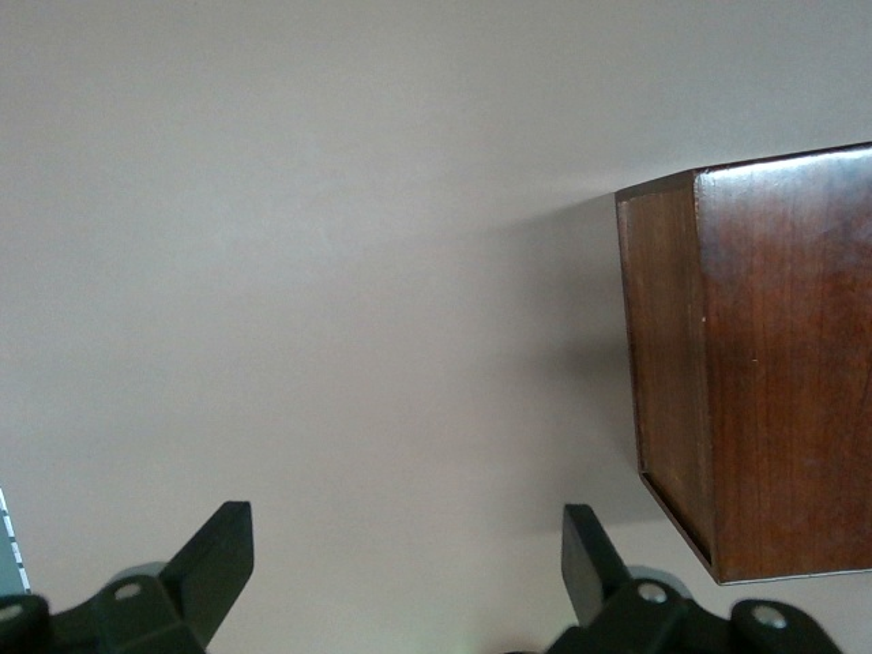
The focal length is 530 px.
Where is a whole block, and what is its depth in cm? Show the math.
Location: (745, 258)
Edge pixels: (742, 163), (779, 577)
Size in the image = √((779 − 742)² + (577 − 163)²) = 416 px
Physical size ≈ 34.0 cm
Distance = focal length × physical size / size in the image = 530 × 34.0 / 416 = 43.3 cm
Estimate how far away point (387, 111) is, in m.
0.592
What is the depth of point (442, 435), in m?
0.656
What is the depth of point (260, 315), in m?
0.639
